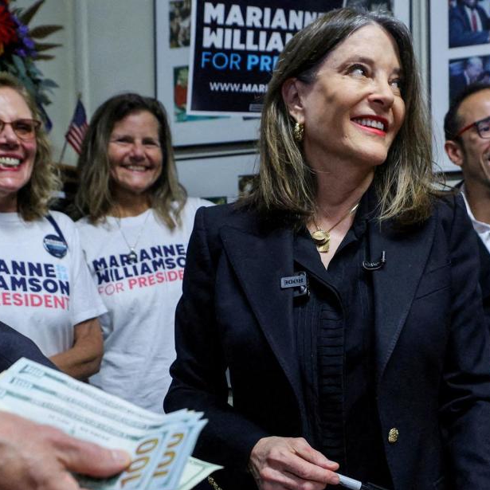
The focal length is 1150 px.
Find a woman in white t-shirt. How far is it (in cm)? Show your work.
Location: (134, 242)
Endpoints: (128, 94), (143, 405)
Span in the image = sqrt((143 - 128)^2 + (405 - 94)^2) = 311 px
Physical span: about 68.5 cm
Distance = focal length * physical span / span in the image = 1150 * 68.5 / 311 = 253.3 cm
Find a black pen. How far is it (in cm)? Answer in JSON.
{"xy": [366, 488], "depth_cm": 150.0}
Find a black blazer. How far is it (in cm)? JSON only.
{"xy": [408, 384], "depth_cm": 155.8}
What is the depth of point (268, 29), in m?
2.430
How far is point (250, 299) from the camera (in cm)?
160.2
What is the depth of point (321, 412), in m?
1.574
